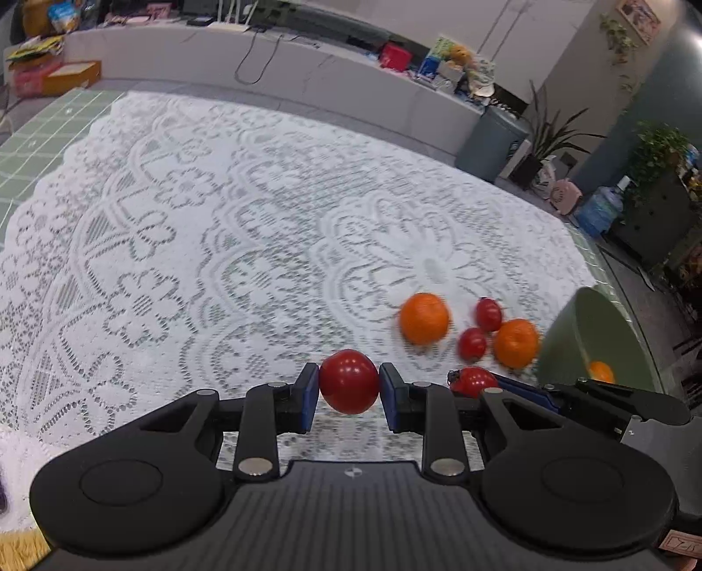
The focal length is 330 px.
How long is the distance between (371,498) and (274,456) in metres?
0.025

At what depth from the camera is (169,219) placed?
258mm

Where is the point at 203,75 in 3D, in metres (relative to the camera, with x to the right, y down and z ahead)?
(-0.742, -1.085, 1.246)

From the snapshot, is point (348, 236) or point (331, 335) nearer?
point (331, 335)

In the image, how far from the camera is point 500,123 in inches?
53.17

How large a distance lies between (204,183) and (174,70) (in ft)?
5.036

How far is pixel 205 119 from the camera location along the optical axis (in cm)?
37.5

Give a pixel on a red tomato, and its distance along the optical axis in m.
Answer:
(350, 381), 0.143 m

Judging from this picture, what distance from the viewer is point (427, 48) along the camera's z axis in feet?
4.728

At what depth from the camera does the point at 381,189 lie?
40.7cm

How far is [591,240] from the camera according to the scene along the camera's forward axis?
1998 mm

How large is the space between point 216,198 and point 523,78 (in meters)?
2.106

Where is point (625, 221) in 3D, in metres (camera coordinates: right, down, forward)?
(2.329, -0.612, 2.009)

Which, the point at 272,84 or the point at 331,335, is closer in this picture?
the point at 331,335

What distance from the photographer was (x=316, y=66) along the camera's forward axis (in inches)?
51.07

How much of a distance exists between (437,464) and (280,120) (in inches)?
19.29

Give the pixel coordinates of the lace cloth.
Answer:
[220,229]

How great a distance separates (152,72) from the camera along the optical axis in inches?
45.67

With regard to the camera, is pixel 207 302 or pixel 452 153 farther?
pixel 452 153
